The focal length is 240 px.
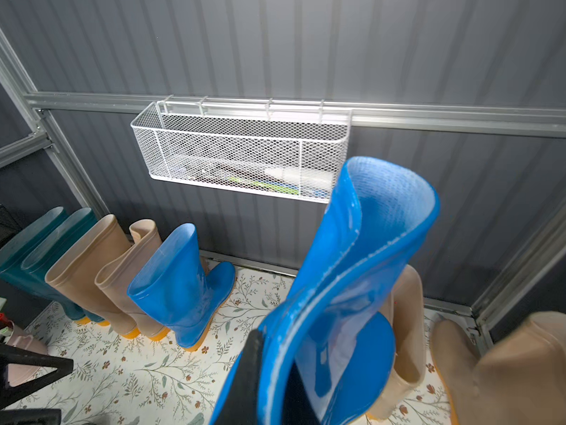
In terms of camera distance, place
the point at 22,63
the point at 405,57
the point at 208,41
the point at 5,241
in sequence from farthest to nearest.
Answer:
the point at 22,63
the point at 5,241
the point at 208,41
the point at 405,57

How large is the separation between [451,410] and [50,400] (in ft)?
2.733

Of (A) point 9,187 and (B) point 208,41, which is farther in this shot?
(A) point 9,187

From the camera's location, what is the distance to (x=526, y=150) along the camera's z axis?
1.344ft

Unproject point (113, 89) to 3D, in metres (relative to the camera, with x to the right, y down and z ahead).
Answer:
(-0.398, -0.269, 0.529)

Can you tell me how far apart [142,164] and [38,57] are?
1.021ft

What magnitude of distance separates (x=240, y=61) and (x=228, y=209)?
35.9 cm

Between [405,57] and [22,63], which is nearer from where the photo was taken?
[405,57]

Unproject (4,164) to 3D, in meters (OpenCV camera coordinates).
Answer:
(-0.702, -0.112, 0.555)

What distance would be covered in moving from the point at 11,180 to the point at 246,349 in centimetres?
87.7

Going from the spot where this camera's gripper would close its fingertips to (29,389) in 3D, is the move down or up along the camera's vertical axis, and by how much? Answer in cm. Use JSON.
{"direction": "down", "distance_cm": 13.9}

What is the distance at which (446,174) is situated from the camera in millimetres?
465

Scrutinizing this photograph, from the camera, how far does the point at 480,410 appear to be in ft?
1.338

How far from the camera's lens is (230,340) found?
0.588 meters

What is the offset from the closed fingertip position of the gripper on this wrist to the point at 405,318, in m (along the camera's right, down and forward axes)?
(0.180, 0.094, 0.262)

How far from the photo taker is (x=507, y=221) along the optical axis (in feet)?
1.612

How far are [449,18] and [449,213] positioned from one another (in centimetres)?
32.6

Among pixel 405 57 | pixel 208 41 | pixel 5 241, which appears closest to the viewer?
pixel 405 57

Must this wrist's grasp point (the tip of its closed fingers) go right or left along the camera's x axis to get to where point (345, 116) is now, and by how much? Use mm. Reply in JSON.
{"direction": "right", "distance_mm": 112}

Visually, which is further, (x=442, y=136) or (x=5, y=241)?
(x=5, y=241)

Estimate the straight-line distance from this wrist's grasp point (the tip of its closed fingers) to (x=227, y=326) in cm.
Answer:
58.2

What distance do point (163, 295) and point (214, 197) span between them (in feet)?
1.000

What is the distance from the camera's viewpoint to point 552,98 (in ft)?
1.191

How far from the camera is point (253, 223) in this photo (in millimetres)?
683

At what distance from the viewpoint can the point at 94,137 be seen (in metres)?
0.640

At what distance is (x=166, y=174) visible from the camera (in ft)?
1.532

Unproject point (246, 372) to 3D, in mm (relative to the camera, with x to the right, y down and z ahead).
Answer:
(-11, 44, 70)
